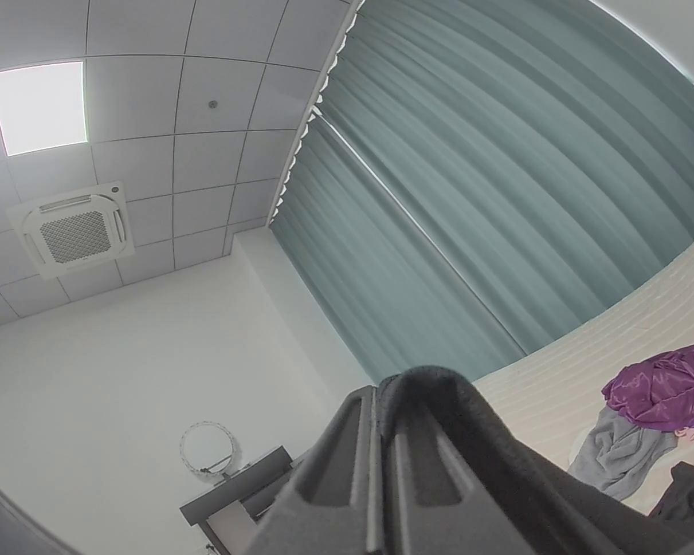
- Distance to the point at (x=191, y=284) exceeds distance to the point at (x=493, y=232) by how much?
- About 157 centimeters
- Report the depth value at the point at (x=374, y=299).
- About 263 centimeters
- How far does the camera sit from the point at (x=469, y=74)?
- About 138 centimeters
